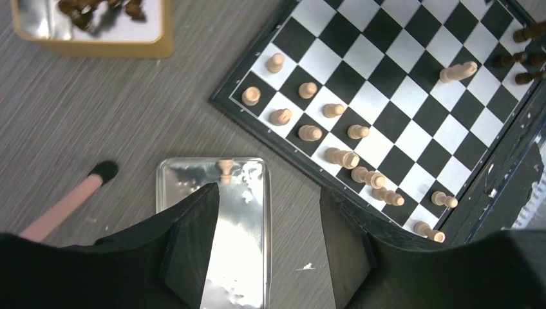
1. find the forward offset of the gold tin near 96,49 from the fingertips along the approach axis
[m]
0.153 m in the pointing direction.
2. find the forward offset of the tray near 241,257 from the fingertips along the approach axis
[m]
0.033 m in the pointing direction.
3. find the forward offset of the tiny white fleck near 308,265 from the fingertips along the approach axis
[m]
0.031 m in the pointing direction.
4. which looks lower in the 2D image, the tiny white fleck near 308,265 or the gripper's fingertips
The tiny white fleck near 308,265 is lower in the 2D image.
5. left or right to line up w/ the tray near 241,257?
From what I can see, left.
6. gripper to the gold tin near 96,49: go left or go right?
It's left for the gold tin near 96,49.
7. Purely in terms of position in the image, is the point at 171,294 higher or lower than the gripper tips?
The point at 171,294 is lower in the image.
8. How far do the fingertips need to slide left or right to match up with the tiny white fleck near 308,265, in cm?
Looks like 4.6 cm to the right.
